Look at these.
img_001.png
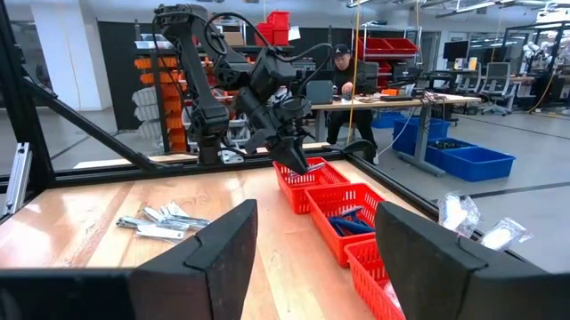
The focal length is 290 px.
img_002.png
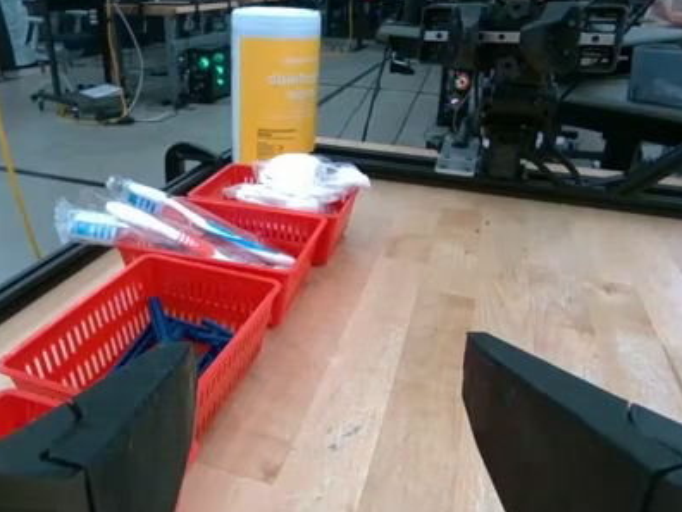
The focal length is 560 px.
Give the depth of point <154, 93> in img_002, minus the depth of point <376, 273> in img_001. 14.6 ft
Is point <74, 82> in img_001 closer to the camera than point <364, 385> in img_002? No
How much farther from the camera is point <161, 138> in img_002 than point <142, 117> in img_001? 4.1 ft
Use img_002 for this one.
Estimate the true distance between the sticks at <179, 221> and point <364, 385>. 0.7 ft
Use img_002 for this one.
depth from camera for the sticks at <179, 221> 1.5 ft
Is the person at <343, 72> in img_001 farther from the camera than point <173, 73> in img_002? No
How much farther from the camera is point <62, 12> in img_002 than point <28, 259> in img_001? 12.3 ft
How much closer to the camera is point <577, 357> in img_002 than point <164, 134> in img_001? 7.2 ft
